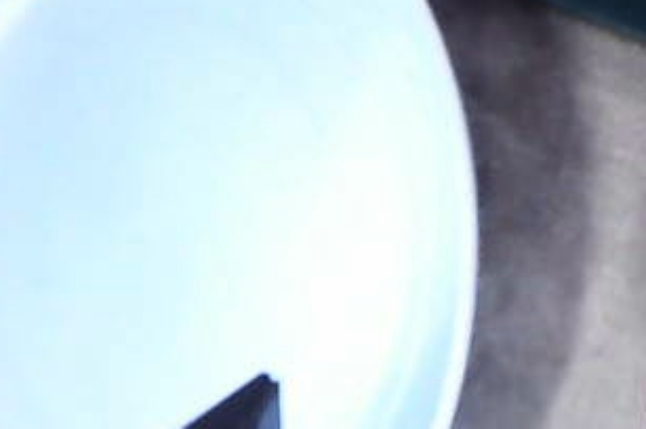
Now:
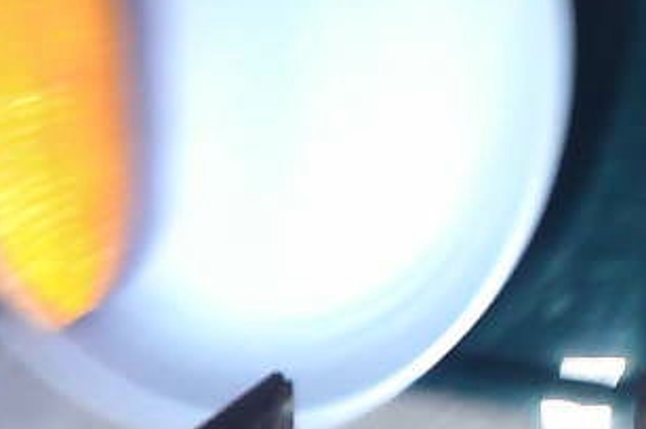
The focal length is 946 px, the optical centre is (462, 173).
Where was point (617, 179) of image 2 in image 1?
out of view
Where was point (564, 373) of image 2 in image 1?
out of view
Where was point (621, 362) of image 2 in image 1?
out of view
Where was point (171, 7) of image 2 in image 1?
out of view
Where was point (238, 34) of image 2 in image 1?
out of view
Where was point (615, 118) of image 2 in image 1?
out of view
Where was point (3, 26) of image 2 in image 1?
out of view
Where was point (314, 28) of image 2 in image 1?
out of view
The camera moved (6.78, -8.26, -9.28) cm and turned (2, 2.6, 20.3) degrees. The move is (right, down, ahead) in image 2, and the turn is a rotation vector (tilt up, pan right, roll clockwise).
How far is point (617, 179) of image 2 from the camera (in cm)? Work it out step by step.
Same point in image 1: out of view, so can't triangulate
Depth by eye ≈ 22.9 cm
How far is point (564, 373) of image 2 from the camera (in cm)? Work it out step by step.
Same point in image 1: out of view, so can't triangulate
Depth by eye ≈ 23.9 cm
